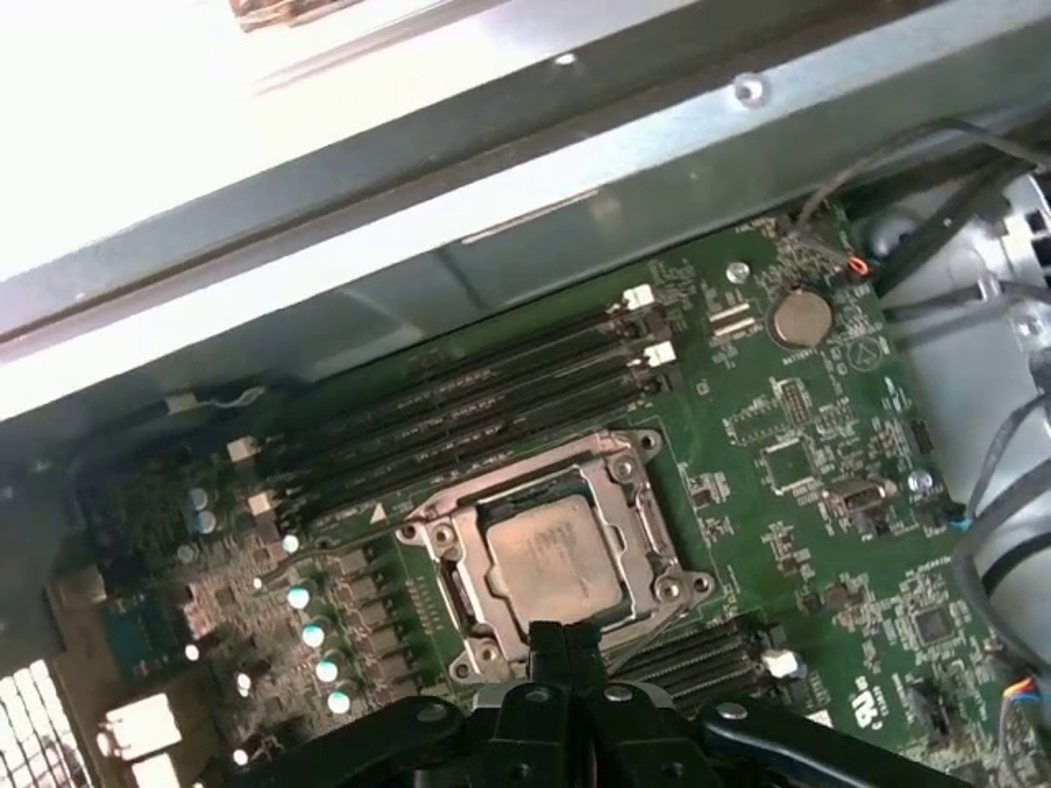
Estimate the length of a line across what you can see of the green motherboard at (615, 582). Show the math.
Actual span ≈ 28.0 cm
Endpoints: (217, 703), (940, 485)
Apparent span = √((940 - 217)² + (703 - 485)²) = 755 px
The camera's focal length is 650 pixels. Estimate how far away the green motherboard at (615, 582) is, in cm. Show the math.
Distance = focal length · actual span / apparent span = 650 · 28.0 / 755 = 24.1 cm
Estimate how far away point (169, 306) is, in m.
0.091
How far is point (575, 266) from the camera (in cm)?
21.6
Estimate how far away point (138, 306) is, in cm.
9.1
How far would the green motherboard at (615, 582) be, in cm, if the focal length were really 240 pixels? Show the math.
Distance = focal length · actual span / apparent span = 240 · 28.0 / 755 = 8.9 cm
